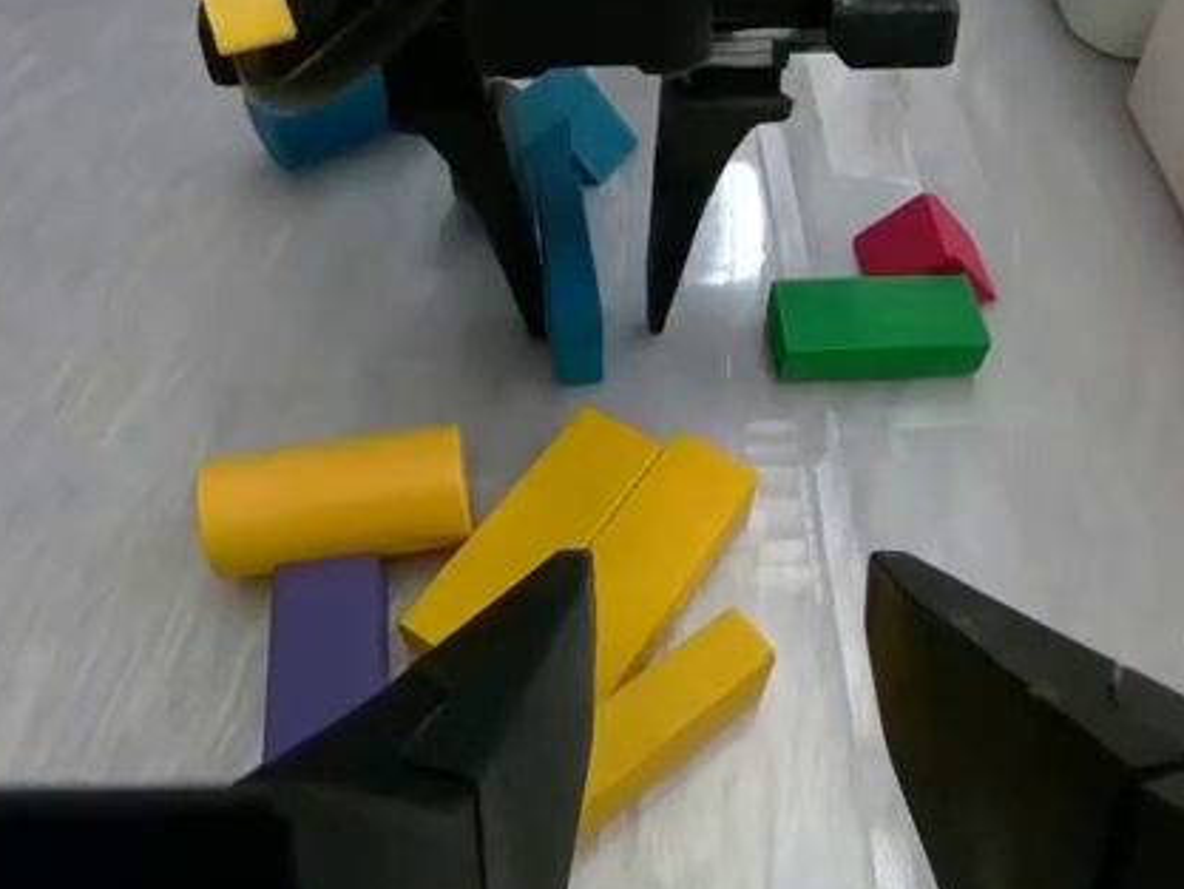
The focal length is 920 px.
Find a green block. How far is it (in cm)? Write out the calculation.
Position in the image: (875, 325)
Edges: (767, 332), (985, 322)
Size in the image = sqrt((985 - 767)^2 + (332 - 322)^2) = 218 px
Physical size ≈ 6.4 cm
Distance = focal length * physical size / size in the image = 920 * 6.4 / 218 = 27.0 cm
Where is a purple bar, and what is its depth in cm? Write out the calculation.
Position in the image: (325, 637)
Edges: (269, 656), (391, 662)
Size in the image = sqrt((391 - 269)^2 + (662 - 656)^2) = 122 px
Physical size ≈ 2.7 cm
Distance = focal length * physical size / size in the image = 920 * 2.7 / 122 = 20.4 cm
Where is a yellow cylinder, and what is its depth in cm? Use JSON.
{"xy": [333, 495], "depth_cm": 21.5}
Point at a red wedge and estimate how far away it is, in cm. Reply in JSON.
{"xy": [924, 231], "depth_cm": 28.8}
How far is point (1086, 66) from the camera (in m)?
0.379
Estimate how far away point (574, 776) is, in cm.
8.8
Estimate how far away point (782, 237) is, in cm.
31.1
